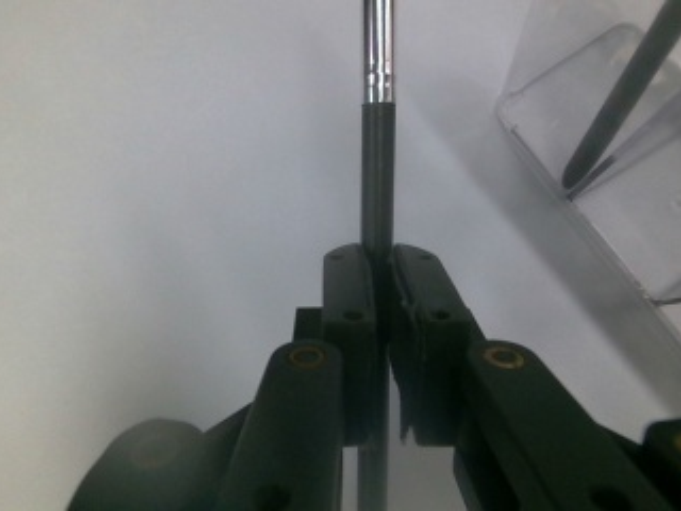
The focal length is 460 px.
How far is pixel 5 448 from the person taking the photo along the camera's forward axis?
0.169 m

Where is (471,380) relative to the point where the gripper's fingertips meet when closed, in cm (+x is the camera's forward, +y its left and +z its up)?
(-4.7, -1.1, -1.1)

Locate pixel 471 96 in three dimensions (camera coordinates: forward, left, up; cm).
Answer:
(16.5, -4.7, 5.7)

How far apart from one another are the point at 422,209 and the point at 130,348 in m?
0.117

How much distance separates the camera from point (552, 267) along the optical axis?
0.151 metres

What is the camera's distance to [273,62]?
0.589 ft

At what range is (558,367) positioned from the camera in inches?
5.73

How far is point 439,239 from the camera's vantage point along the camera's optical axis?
15.8cm

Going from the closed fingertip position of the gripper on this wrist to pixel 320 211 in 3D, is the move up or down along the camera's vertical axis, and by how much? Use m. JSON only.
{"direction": "up", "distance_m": 0.022}

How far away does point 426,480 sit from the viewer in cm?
14.5

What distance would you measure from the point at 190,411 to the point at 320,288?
0.206 ft

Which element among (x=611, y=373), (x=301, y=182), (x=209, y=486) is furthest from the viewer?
(x=301, y=182)

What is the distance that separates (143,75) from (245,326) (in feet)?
0.369

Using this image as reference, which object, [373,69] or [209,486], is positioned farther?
[373,69]

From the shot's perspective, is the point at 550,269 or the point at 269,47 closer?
the point at 550,269

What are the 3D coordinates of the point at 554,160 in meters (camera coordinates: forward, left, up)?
(0.153, -0.071, 0.031)

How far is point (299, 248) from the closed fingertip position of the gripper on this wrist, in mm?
58

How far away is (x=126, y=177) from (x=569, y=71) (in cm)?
16.8

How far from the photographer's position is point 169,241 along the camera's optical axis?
173 millimetres

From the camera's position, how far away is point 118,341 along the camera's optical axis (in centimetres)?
17.0

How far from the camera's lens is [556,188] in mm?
154

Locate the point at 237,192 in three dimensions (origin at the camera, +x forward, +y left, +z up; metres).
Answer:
(0.172, 0.039, 0.023)

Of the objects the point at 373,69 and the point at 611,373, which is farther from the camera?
the point at 611,373

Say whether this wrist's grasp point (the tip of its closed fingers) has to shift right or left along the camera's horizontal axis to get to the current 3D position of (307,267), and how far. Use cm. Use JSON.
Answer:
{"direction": "left", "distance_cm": 1.9}

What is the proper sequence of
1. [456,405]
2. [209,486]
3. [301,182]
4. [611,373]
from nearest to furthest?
1. [209,486]
2. [456,405]
3. [611,373]
4. [301,182]

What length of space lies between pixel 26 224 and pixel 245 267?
96 millimetres

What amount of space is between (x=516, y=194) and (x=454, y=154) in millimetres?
25
